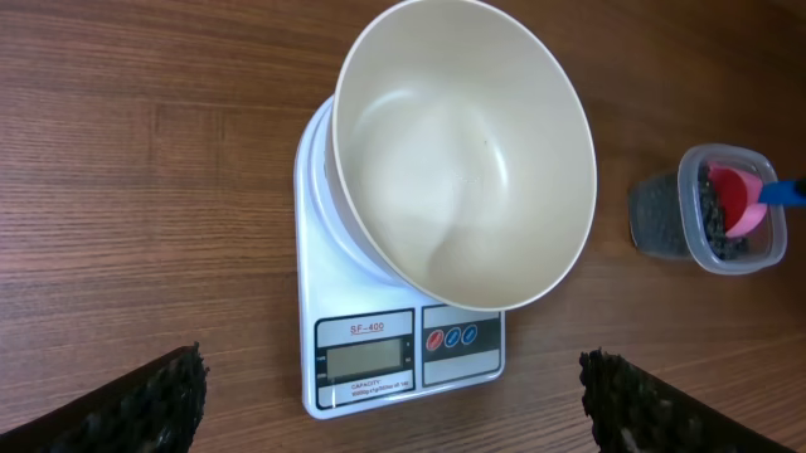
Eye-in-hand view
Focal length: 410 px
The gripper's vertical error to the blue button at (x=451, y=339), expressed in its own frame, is 12.5 centimetres down.
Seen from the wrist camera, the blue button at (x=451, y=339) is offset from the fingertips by 3.4 centimetres right.
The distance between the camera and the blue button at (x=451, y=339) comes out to 28.8 centimetres.
